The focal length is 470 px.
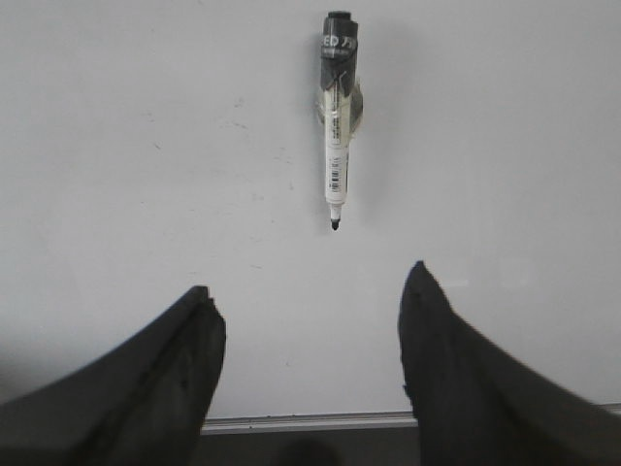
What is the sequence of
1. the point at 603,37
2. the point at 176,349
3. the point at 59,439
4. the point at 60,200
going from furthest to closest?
the point at 60,200 > the point at 603,37 > the point at 176,349 > the point at 59,439

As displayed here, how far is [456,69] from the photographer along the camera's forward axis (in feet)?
0.958

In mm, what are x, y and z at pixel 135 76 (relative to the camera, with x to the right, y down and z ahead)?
(-107, -82, 292)

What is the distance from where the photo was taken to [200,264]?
1.155 feet

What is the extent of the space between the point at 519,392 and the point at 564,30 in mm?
275

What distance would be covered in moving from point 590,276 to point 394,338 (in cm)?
15.5

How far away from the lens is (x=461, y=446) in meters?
0.084

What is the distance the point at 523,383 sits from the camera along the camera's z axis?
0.075m

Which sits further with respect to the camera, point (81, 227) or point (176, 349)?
point (81, 227)

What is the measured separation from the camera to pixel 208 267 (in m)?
0.353

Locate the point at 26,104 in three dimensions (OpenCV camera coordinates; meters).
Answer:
(-0.177, -0.066, 0.298)

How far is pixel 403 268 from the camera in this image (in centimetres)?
35.7

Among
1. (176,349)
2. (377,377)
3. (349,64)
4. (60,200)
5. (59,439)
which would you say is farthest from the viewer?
(377,377)

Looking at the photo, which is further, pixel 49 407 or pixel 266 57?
pixel 266 57

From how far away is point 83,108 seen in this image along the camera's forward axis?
30.0cm

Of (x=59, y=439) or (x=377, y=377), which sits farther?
(x=377, y=377)

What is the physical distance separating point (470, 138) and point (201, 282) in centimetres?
21.7

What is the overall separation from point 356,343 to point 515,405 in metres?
0.328

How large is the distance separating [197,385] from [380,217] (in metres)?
0.251

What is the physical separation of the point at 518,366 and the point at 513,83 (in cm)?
25.6

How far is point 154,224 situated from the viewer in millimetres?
337

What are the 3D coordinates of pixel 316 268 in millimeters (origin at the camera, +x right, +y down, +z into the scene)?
(4, 43, 355)

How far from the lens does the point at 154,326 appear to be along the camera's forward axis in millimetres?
94
